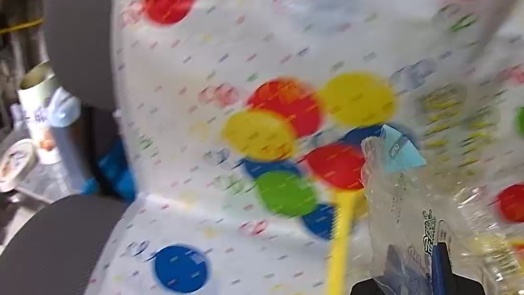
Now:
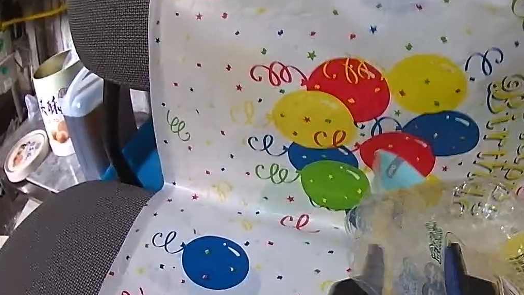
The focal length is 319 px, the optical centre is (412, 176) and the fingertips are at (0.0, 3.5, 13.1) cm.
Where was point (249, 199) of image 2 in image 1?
[212, 208]
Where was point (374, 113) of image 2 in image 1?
[312, 128]
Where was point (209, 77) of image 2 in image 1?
[168, 99]
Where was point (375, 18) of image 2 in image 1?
[306, 40]
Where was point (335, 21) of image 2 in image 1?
[271, 45]
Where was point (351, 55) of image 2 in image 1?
[287, 76]
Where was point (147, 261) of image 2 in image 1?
[123, 269]
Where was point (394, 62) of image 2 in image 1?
[326, 80]
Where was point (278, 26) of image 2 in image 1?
[222, 51]
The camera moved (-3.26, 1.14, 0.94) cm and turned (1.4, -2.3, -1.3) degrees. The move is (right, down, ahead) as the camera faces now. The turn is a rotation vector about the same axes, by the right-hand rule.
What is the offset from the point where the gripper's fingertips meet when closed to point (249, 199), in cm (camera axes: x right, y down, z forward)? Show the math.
Same point in image 1: (212, 208)
Lens distortion: too large to triangulate
Estimated depth ≈ 22.9 cm
Right of the camera ≈ -12.9 cm
Down from the camera ≈ 1.8 cm
Offset = (right, down, depth) - fingertips = (-12.9, 1.8, 22.9) - (0.0, 3.5, 13.1) = (-12.9, -1.7, 9.8) cm
Between the fingers? no
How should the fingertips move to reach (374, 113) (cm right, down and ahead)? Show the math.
Same point in image 1: (312, 128)
Lens distortion: small
With the camera's turn undone = (312, 128) rotated by (-1.4, 2.3, 1.3) degrees = (327, 134)
Shift in x = 327 - 374 = -47 px
Pixels from centre = 327 - 412 = -85 px
Depth = (focal length · move right - pixels from centre · move ahead) / shift = (319 · (-3.26) - (-85) · 0.94) / (-47) = (-1039.94 - (-79.9)) / (-47) = -960.04 / (-47) = 20.4 cm
Right of the camera = (x - centre x) · depth / focal length = (374 - 412) · 20.4 / 319 = -2.4 cm
Down from the camera = (y - centre y) · depth / focal length = (113 - 176) · 20.4 / 319 = -4.0 cm
Offset = (right, down, depth) - fingertips = (-2.4, -4.0, 20.4) - (0.0, 3.5, 13.1) = (-2.4, -7.5, 7.3) cm
Between the fingers? no
